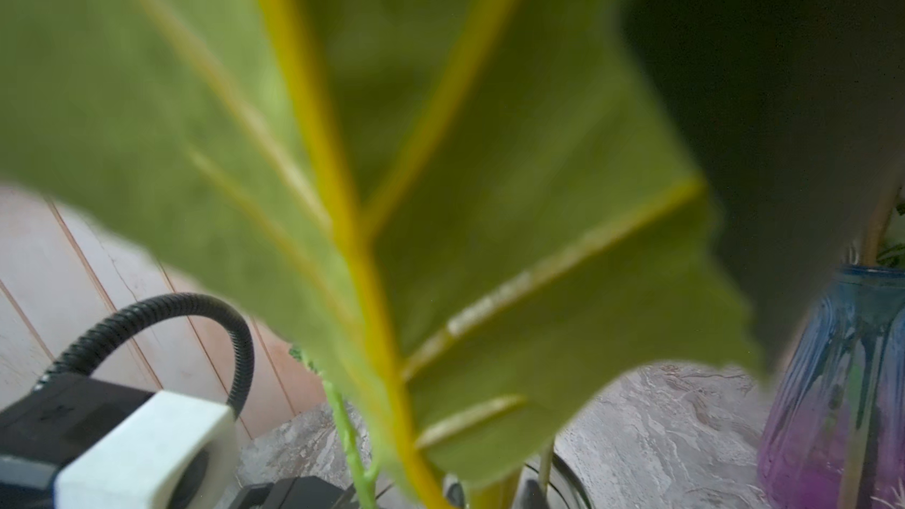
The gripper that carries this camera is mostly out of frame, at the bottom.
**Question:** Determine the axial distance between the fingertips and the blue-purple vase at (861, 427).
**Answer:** 13.4 centimeters.

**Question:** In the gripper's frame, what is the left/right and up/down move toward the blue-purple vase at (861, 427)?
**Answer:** Right: 25.8 centimeters and down: 10.6 centimeters.

